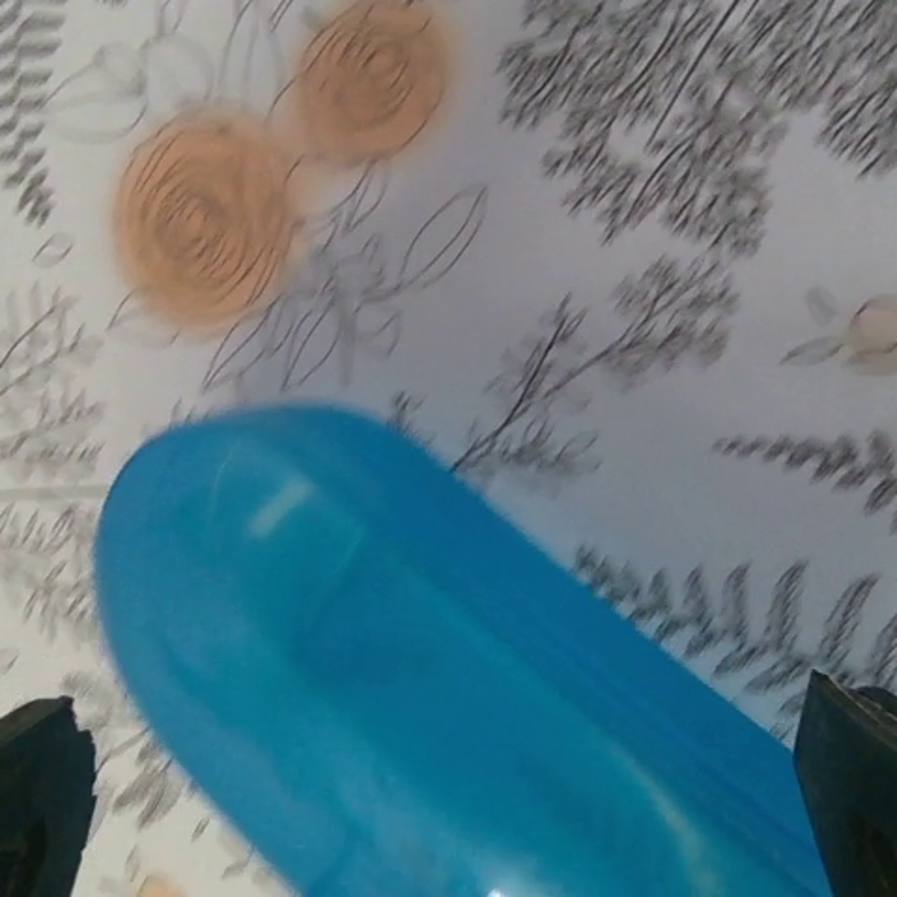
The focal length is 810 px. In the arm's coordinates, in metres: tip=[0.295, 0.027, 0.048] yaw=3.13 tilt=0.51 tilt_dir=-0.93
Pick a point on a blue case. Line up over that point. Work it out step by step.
Blue case: pixel (432, 724)
Where the gripper would land: (534, 656)
Gap right in the picture ~ -0.018 m
Gap up in the picture ~ -0.013 m
Picture right, in the arm's axes = (cos(yaw), sin(yaw)) = (cos(3.13), sin(3.13)) = (-1.000, 0.012)
Picture up, in the arm's axes = (-sin(yaw), cos(yaw)) = (-0.012, -1.000)
Move = gap right * picture right + gap up * picture up = -0.018 * (-1.000, 0.012) + (-0.013) * (-0.012, -1.000) = (0.018, 0.013) m
New position = tip + move = (0.295, 0.027) + (0.018, 0.013) = (0.313, 0.040) m
Distance to move = sqrt(0.018**2 + 0.013**2) = 0.022 m
Lined up before the move (within 0.02 m)? 0.022 >= 0.02, so no
